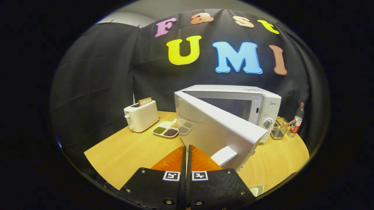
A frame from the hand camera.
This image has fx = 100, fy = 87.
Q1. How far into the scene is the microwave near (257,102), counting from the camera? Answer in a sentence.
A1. Relative to the camera, the microwave near (257,102) sits at a depth of 257 mm.

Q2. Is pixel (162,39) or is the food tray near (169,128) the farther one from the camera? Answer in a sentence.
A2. When pixel (162,39) and the food tray near (169,128) are compared by camera distance, the farther is pixel (162,39).

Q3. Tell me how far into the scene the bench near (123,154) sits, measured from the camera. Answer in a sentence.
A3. From the lens, the bench near (123,154) is about 299 mm away.

